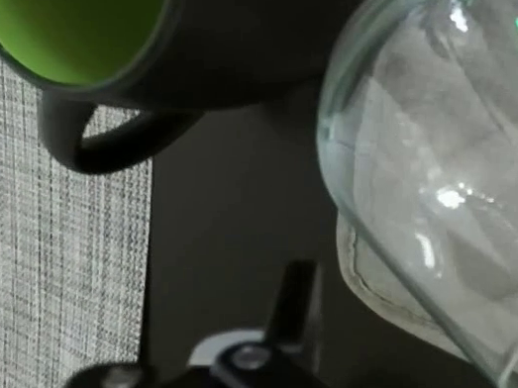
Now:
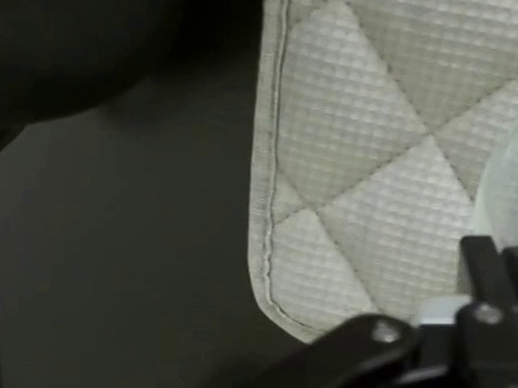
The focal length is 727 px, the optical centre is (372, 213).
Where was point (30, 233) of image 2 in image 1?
[191, 224]
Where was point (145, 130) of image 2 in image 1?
[310, 127]
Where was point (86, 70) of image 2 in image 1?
[274, 58]
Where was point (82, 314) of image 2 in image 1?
[233, 307]
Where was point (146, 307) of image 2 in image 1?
hidden
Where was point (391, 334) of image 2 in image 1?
on the gripper
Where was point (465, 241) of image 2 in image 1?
moved
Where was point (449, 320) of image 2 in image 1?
on the gripper
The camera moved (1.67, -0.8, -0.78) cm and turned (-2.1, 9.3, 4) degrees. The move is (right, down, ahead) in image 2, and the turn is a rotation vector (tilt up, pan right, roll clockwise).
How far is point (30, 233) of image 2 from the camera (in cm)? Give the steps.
Match in image 1: (191, 224)
Lens distortion: small
Corrected for the turn = (191, 224) rotated by (2.1, -9.3, -4) degrees = (60, 215)
Parallax in x = 60 - 30 = 30 px
Pixels from centre = 60 - 372 = -312 px
Depth = (focal length * move right - pixels from centre * move ahead) / parallax = (727 * 1.67 - (-312) * (-0.78)) / 30 = (1214.09 - 243.36) / 30 = 970.73 / 30 = 32.4 cm
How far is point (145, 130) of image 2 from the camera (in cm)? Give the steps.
Match in image 1: (310, 127)
Lens distortion: small
Corrected for the turn = (310, 127) rotated by (2.1, -9.3, -4) degrees = (181, 106)
Parallax in x = 181 - 145 = 36 px
Pixels from centre = 181 - 372 = -191 px
Depth = (focal length * move right - pixels from centre * move ahead) / parallax = (727 * 1.67 - (-191) * (-0.78)) / 36 = (1214.09 - 148.98) / 36 = 1065.11 / 36 = 29.6 cm
